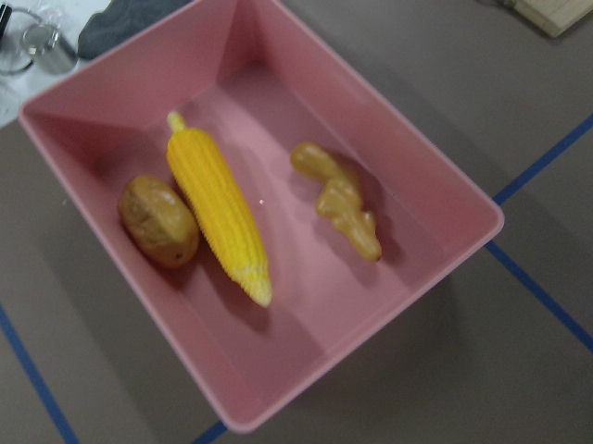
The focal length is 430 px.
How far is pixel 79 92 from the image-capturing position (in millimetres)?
373

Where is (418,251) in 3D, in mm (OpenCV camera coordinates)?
(112, 25, 399)

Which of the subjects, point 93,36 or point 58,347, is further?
point 93,36

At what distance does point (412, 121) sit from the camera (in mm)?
449

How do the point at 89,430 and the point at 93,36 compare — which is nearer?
the point at 89,430

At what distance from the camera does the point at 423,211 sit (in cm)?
39.9

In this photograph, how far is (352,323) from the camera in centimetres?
38.0

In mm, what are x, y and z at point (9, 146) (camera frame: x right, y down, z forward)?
(-307, -83, 458)

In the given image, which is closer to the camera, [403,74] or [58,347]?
[58,347]

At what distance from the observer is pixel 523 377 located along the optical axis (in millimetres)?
362

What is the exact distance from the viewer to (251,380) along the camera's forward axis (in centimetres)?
36.7

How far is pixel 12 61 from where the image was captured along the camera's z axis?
598 mm

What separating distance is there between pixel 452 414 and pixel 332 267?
6.20 inches

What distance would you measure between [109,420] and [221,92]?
33.6 cm

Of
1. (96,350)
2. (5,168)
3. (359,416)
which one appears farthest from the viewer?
(5,168)

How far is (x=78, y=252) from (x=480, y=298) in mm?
378

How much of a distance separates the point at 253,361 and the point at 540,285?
264 millimetres

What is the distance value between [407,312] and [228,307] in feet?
0.524

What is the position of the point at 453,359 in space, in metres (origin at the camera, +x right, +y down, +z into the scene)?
(0.134, 0.116, 0.369)

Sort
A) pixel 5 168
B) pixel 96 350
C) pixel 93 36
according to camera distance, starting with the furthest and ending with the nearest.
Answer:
1. pixel 93 36
2. pixel 5 168
3. pixel 96 350

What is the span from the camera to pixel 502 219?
310 mm

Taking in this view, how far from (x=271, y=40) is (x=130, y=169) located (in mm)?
195

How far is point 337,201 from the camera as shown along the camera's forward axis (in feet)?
1.279
